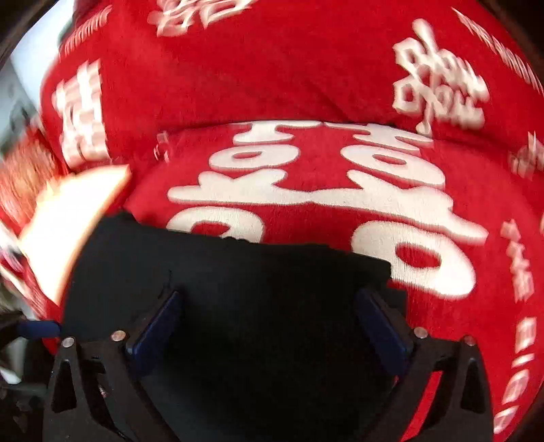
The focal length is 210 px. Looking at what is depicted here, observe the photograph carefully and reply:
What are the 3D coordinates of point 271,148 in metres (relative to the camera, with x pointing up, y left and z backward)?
(0.122, -0.005, -0.294)

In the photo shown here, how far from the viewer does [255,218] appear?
20.9 centimetres

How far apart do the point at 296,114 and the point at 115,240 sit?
0.32 m

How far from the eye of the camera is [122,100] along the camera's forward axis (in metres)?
0.34

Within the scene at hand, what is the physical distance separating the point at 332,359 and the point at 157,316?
0.304 ft

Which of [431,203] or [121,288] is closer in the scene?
[121,288]

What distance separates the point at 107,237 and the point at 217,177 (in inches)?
6.44

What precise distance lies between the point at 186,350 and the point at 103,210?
409 mm

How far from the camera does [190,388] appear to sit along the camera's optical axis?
3.47 inches

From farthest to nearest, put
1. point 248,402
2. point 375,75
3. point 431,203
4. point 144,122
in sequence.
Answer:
point 144,122
point 375,75
point 431,203
point 248,402

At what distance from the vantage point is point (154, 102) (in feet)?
1.08

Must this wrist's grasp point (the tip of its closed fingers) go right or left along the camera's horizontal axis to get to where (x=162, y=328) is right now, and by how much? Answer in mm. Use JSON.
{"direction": "left", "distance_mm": 54}

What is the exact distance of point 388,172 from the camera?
209 mm

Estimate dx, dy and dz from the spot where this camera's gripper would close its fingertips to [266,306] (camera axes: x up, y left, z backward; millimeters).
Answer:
(-7, 2, 15)

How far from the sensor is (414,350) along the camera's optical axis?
5.7 cm

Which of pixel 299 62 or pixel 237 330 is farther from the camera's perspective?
pixel 299 62

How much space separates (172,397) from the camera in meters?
0.08

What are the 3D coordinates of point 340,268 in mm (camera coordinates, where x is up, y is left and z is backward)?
(-23, -45, -123)

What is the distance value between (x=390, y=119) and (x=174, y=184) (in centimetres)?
36.4

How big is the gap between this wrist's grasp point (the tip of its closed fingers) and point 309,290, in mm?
26

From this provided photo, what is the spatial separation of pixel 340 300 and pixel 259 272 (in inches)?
2.06

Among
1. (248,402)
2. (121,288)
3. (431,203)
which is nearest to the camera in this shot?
(248,402)

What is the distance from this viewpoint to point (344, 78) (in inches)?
9.12

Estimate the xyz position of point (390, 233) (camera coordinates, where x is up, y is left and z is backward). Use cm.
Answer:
(-0.2, -10.6, -15.9)

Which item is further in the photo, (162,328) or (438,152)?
(438,152)

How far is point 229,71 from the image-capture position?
263 mm

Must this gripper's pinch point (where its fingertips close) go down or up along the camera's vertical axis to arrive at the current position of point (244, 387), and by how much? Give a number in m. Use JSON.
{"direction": "down", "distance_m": 0.047}
